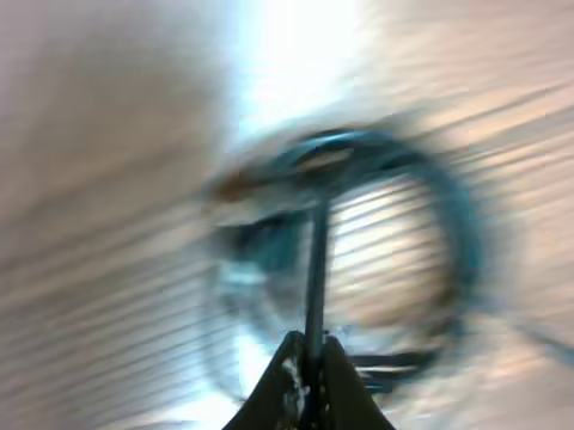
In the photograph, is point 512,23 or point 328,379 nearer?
point 328,379

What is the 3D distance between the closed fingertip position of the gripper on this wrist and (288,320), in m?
0.086

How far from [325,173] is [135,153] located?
2.94 inches

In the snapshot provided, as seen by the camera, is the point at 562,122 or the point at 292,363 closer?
the point at 292,363

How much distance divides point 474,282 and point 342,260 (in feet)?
0.245

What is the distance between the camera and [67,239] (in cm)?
15.5

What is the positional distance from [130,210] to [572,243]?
221mm

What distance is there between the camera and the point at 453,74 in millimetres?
163

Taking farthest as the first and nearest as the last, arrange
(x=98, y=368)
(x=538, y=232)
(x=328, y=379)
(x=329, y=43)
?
1. (x=538, y=232)
2. (x=98, y=368)
3. (x=329, y=43)
4. (x=328, y=379)

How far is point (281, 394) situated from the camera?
2.50 inches

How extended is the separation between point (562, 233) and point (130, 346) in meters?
0.221

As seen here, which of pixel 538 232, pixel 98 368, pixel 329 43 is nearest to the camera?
pixel 329 43

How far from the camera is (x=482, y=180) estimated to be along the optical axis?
0.587 ft

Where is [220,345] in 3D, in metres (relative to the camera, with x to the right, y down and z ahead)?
(-0.030, 0.059, 0.178)

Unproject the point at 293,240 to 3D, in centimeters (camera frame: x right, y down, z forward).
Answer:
(0.3, 1.1, 17.0)

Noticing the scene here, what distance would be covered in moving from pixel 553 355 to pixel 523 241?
8.4cm

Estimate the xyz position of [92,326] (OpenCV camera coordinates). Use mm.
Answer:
(-80, 46, 166)

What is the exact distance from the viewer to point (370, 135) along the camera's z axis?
0.163 metres

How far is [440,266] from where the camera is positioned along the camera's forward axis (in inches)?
7.39

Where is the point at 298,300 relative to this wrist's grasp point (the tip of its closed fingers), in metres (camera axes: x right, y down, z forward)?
(-0.001, 0.005, 0.083)

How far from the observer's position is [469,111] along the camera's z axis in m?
0.169

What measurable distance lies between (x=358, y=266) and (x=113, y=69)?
12.7cm

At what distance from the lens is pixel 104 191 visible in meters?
0.152

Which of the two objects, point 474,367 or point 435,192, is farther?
point 474,367

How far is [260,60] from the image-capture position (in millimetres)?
149

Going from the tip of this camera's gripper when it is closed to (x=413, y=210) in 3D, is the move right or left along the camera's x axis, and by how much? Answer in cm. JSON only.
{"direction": "right", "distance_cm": 5.2}

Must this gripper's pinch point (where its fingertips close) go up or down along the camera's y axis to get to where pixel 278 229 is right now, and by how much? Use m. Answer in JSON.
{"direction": "up", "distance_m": 0.028}
